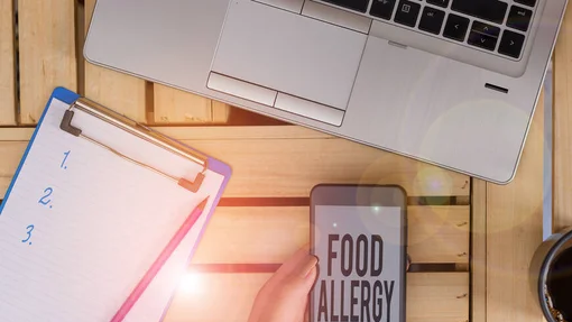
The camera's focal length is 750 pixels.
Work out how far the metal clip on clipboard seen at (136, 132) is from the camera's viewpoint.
0.582 metres
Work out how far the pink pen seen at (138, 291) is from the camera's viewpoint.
0.579 metres
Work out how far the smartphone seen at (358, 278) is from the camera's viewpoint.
0.580 metres
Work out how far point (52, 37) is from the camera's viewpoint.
0.586 metres
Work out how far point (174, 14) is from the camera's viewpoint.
0.551 metres
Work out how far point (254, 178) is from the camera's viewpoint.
0.590 metres
